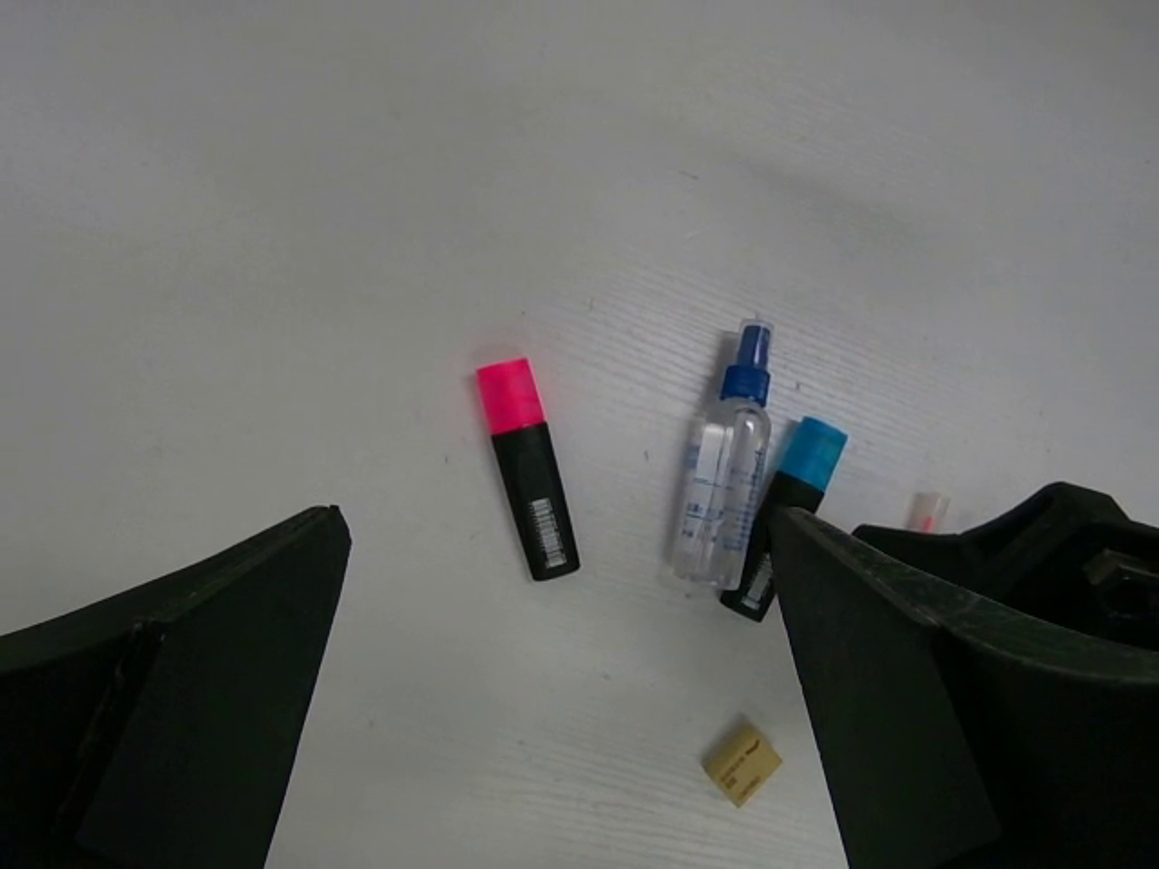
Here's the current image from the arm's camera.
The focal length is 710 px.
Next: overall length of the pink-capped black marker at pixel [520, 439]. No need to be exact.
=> ~10 cm
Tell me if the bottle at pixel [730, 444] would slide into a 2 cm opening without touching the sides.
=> nope
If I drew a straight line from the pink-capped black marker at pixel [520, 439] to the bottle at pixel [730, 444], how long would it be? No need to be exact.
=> ~10 cm
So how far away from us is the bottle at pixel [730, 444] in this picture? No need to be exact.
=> ~34 cm
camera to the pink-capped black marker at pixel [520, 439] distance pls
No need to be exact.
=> ~33 cm
